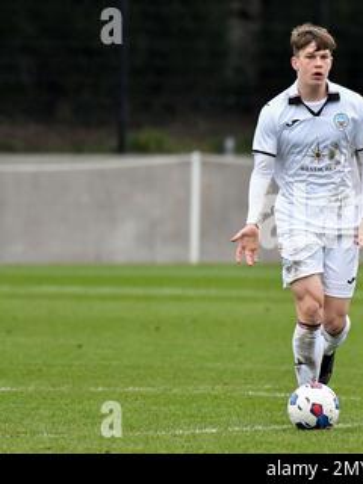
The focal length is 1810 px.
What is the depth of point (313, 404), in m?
9.70
